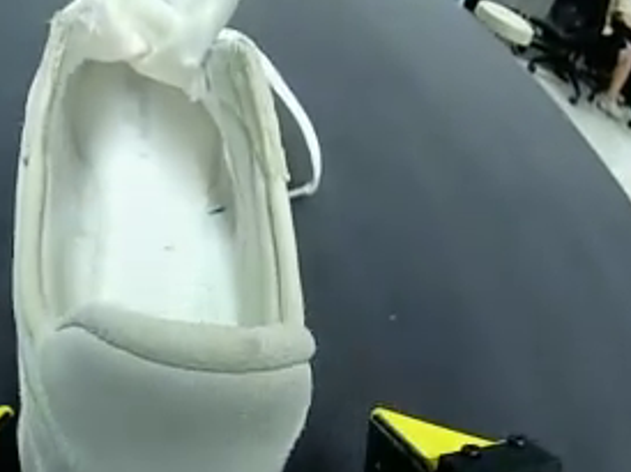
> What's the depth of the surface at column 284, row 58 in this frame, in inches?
14.6
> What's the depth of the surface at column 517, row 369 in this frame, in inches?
9.4
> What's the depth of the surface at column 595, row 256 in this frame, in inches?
13.3
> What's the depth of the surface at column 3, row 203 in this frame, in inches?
7.9
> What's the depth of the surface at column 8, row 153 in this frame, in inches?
8.7
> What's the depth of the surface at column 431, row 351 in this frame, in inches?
9.0
